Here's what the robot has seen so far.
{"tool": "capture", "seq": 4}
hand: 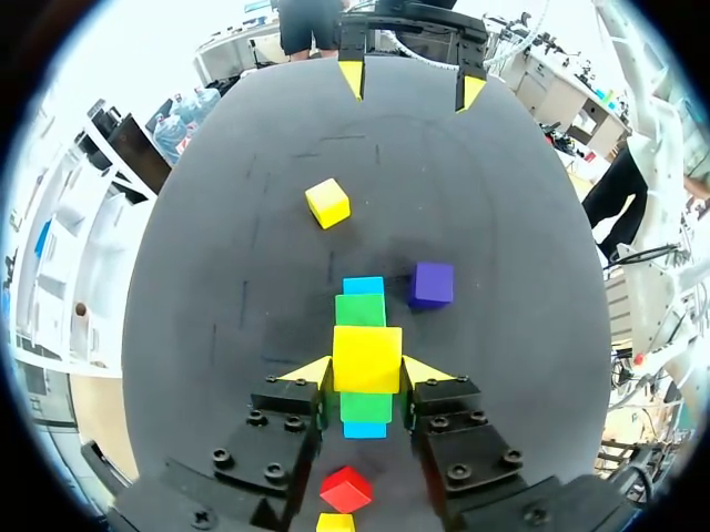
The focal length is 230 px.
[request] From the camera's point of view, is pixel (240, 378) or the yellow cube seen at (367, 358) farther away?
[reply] pixel (240, 378)
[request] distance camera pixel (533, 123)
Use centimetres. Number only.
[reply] 31.4
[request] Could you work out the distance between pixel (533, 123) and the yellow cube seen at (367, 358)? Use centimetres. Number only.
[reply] 52.9
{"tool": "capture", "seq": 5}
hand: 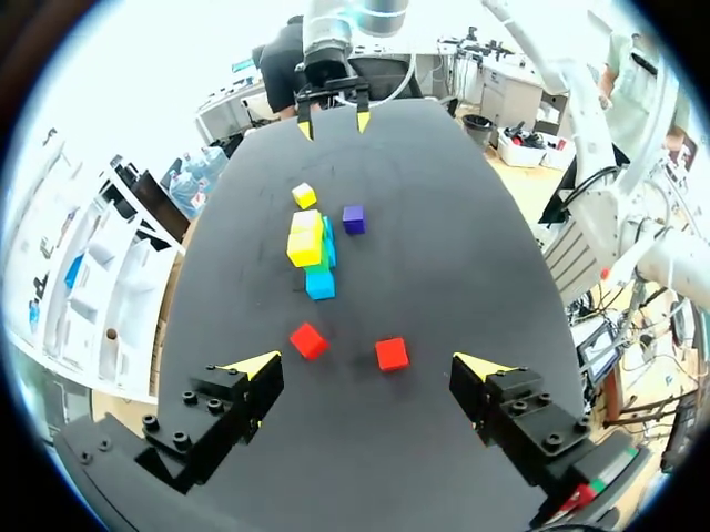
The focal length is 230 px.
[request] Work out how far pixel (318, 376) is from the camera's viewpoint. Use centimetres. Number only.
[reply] 26.1
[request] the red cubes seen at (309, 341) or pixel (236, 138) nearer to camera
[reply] red cubes seen at (309, 341)
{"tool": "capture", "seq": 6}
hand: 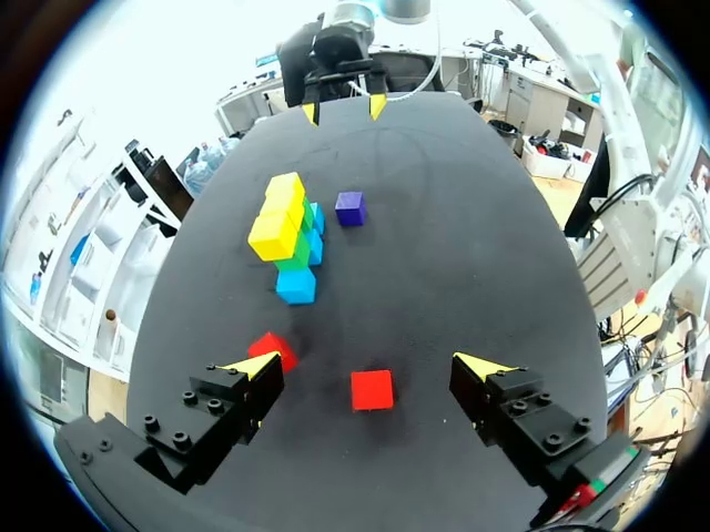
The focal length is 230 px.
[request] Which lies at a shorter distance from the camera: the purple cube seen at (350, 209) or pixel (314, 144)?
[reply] purple cube seen at (350, 209)
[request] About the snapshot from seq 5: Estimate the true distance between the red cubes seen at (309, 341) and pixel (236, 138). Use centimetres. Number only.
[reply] 268.4
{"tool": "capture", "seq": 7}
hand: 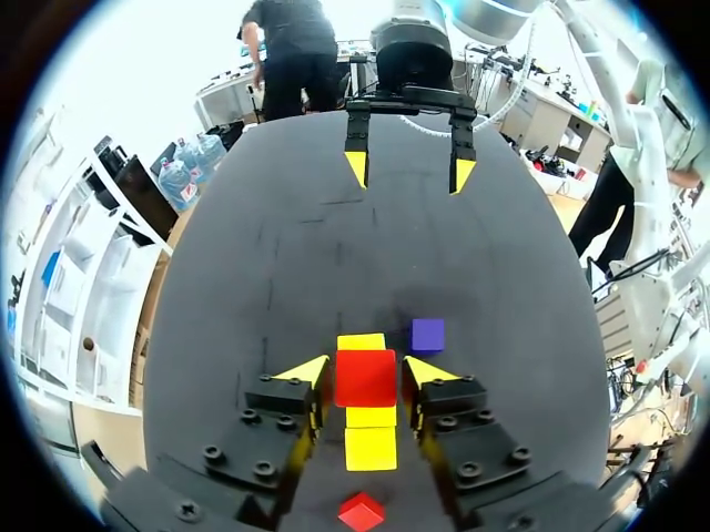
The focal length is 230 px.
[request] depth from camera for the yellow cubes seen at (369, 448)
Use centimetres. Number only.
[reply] 11.0
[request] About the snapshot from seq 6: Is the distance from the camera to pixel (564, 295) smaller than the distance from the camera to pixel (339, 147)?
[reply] Yes
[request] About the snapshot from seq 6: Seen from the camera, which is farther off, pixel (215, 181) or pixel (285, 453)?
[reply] pixel (215, 181)
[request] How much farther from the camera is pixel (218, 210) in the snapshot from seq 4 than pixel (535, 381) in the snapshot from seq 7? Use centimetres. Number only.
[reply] 4.2
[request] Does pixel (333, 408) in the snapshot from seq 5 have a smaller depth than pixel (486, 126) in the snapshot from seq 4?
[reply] Yes
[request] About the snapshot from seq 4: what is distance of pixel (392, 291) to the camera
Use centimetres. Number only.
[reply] 20.5
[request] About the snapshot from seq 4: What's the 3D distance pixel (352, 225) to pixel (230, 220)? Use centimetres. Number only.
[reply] 14.2
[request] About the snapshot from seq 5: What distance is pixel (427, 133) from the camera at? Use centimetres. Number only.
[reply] 49.8
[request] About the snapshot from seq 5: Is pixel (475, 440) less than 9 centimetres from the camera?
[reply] No
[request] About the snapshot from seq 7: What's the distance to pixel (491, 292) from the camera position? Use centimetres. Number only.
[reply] 25.3
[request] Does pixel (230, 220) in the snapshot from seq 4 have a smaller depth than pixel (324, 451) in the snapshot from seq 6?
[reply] No
